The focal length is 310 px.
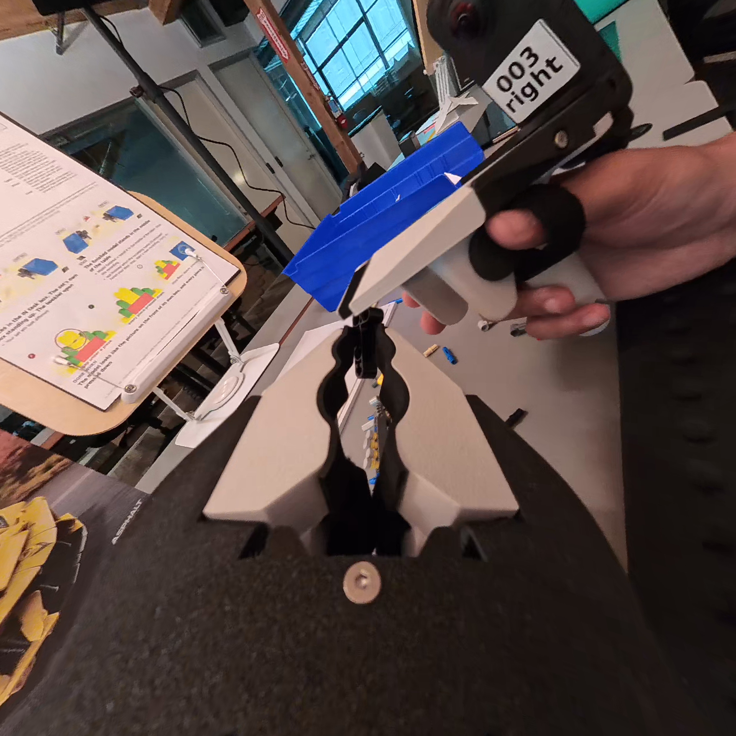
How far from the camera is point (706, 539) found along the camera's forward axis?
113 millimetres

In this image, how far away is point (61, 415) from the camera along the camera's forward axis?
36.7 cm

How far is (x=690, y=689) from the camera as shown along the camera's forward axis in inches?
3.77

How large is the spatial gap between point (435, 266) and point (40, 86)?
15.932 feet

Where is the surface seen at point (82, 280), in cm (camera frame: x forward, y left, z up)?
(41.9, 38.7, 11.8)

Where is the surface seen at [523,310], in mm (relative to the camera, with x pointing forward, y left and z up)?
(173, -87, 32)

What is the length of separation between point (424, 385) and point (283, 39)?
16.182ft

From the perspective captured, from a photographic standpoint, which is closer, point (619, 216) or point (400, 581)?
point (400, 581)

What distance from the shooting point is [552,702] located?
0.039m

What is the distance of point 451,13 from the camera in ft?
0.494

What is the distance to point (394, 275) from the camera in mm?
123

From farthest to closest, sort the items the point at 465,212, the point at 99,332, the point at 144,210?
the point at 144,210 > the point at 99,332 > the point at 465,212

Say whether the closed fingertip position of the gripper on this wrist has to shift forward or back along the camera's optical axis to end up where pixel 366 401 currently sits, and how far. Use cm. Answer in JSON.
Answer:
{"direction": "forward", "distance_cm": 16.7}

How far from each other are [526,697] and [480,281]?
0.427ft

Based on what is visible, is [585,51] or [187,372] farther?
[187,372]

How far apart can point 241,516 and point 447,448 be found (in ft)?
0.163

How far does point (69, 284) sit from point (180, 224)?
0.591 ft

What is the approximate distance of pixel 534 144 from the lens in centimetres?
11.4

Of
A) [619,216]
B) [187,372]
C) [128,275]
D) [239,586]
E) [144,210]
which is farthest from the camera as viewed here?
[187,372]

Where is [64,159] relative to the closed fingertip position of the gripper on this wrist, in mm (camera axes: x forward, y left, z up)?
(310, 454, 297)

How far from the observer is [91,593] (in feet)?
1.078

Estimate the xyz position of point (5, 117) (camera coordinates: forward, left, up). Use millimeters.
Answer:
(453, 532, 368)

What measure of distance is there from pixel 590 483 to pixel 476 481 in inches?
5.26

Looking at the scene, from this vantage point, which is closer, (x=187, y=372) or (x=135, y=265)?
(x=135, y=265)

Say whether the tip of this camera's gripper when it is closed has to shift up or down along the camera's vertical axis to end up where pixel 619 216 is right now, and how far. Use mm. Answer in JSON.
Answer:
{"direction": "up", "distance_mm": 55}

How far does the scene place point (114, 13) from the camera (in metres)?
3.338

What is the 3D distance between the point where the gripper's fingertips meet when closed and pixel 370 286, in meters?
0.033
